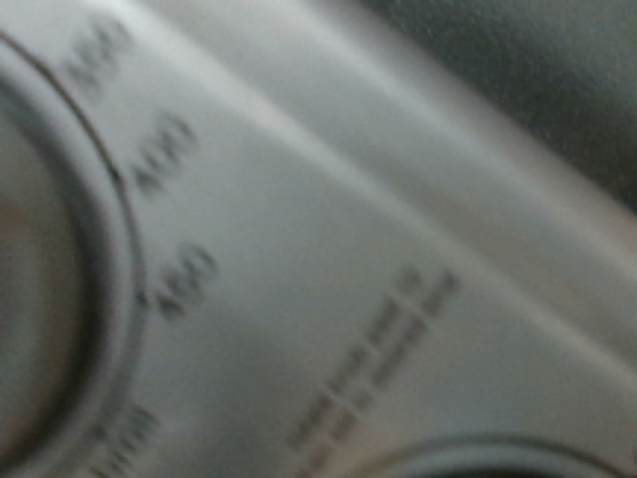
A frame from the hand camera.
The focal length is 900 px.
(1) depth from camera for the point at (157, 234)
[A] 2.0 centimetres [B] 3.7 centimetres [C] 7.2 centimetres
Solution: [C] 7.2 centimetres
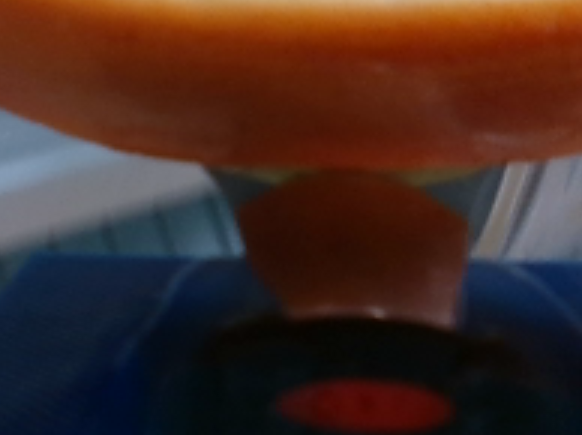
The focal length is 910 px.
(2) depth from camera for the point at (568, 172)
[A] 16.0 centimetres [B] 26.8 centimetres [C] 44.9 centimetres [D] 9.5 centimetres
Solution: [B] 26.8 centimetres
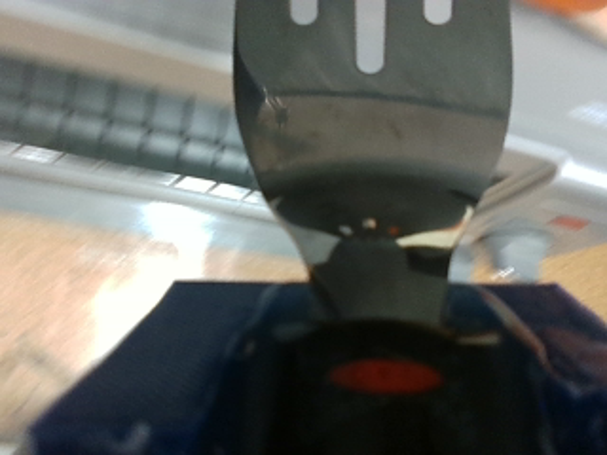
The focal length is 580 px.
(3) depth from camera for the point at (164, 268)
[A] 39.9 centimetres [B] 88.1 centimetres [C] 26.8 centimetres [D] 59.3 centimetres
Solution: [A] 39.9 centimetres
